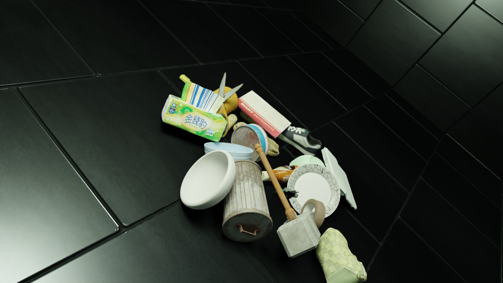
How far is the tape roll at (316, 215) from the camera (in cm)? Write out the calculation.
Edges: (304, 203), (323, 220)
True span across the line of sight ≈ 8.0 cm
Span in pixels = √((323 - 304)² + (220 - 203)²) = 25 px
Focal length ≈ 360 px
Depth = focal length · true span / span in pixels = 360 · 8.0 / 25 = 115.2 cm
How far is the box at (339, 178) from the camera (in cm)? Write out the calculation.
Edges: (323, 148), (356, 208)
True span across the line of sight ≈ 26.1 cm
Span in pixels = √((356 - 323)² + (208 - 148)²) = 68 px
Depth = focal length · true span / span in pixels = 360 · 26.1 / 68 = 138.2 cm
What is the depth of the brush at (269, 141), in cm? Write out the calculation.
Edges: (237, 122), (279, 153)
True span across the line of sight ≈ 18.9 cm
Span in pixels = √((279 - 237)² + (153 - 122)²) = 52 px
Depth = focal length · true span / span in pixels = 360 · 18.9 / 52 = 130.8 cm
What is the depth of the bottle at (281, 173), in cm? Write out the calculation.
Edges: (261, 171), (293, 170)
True span across the line of sight ≈ 10.9 cm
Span in pixels = √((293 - 261)² + (171 - 170)²) = 32 px
Depth = focal length · true span / span in pixels = 360 · 10.9 / 32 = 122.6 cm
